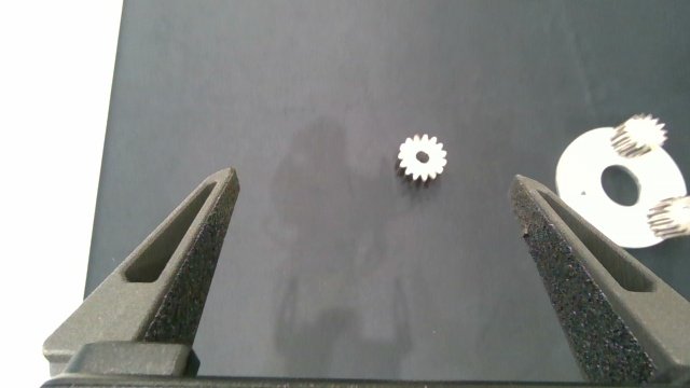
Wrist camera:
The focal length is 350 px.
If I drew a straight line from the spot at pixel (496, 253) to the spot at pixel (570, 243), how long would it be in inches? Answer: 12.0
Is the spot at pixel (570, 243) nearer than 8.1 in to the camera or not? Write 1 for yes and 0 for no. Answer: 1
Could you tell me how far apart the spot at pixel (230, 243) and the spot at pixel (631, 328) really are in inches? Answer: 13.8
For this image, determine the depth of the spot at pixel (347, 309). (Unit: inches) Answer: 13.9
